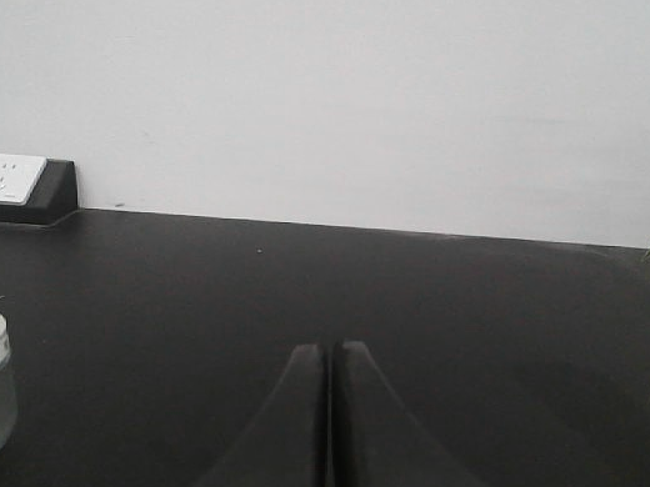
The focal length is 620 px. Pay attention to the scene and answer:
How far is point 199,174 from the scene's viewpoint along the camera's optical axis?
34.31 inches

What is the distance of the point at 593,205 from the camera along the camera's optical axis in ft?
2.80

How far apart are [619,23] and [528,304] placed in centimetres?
38.6

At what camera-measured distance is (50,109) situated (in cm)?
85.5

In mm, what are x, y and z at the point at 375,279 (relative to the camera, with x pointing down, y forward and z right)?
(40, 700, 57)

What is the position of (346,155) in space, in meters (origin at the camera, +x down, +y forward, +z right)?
(-0.122, 0.848, 0.030)

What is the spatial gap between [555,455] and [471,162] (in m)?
0.49

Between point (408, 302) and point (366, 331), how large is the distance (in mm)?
86

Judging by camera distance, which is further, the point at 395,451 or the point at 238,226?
the point at 238,226

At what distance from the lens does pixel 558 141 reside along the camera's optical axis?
826mm

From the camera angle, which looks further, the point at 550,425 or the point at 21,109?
the point at 21,109

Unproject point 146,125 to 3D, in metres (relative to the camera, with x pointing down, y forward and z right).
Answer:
(-0.163, 0.853, -0.245)

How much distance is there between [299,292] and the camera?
65.2 centimetres

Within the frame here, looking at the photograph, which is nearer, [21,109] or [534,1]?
[534,1]

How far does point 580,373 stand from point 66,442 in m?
0.41

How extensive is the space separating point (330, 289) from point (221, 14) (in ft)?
1.29

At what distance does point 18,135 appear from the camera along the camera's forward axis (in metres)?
0.87

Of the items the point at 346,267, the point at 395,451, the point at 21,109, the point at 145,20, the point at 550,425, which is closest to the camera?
the point at 395,451

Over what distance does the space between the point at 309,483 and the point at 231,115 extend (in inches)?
31.57

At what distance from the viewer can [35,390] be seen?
45.9 centimetres

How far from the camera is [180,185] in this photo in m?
0.88

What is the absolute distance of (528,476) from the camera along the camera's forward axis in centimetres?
40.2

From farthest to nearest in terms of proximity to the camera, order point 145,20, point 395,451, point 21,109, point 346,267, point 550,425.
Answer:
point 21,109 → point 145,20 → point 346,267 → point 550,425 → point 395,451
